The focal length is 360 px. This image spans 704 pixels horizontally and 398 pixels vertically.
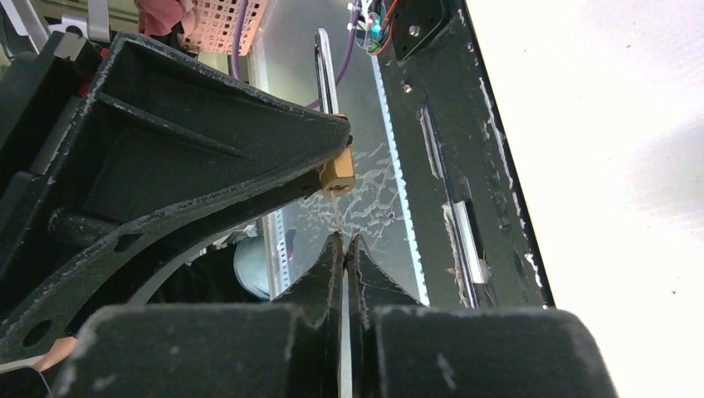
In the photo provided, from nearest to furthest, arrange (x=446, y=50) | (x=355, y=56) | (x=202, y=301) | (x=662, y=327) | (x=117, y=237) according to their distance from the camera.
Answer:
(x=117, y=237), (x=662, y=327), (x=446, y=50), (x=355, y=56), (x=202, y=301)

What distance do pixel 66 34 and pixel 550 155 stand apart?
0.263 m

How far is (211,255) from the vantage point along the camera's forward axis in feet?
3.286

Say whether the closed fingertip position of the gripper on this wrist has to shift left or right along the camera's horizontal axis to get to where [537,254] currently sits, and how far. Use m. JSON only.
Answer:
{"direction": "right", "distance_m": 0.133}

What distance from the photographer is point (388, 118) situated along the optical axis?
39.1cm

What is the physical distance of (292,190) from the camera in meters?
0.154

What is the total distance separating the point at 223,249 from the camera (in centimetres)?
102.2

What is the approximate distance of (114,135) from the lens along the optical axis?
11.6 centimetres

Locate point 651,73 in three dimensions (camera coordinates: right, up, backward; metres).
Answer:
(0.166, 0.070, -0.196)

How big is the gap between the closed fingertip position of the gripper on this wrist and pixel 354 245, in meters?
0.022

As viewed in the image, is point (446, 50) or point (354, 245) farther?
point (446, 50)

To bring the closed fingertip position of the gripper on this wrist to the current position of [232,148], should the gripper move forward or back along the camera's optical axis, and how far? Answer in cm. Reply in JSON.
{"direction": "back", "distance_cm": 2.8}

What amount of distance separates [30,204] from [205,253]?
991 mm

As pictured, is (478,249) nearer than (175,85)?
No

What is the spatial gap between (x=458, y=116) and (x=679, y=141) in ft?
0.501

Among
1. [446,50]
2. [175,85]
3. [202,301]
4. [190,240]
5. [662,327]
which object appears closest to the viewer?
[175,85]

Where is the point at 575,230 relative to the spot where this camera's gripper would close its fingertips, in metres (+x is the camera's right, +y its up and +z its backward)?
(0.147, -0.003, -0.080)

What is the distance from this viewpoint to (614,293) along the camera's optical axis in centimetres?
21.1

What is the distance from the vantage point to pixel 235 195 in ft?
0.388

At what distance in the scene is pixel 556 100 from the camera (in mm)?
240

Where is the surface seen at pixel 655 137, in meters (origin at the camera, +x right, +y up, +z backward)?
(0.167, 0.035, -0.194)

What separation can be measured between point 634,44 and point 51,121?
0.279m

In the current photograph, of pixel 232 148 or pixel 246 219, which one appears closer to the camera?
pixel 232 148

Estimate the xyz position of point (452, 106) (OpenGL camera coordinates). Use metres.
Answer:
(0.090, 0.082, -0.315)

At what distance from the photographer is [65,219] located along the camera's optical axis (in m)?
0.102

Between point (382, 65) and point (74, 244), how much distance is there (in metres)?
0.357

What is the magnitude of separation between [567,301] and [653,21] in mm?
170
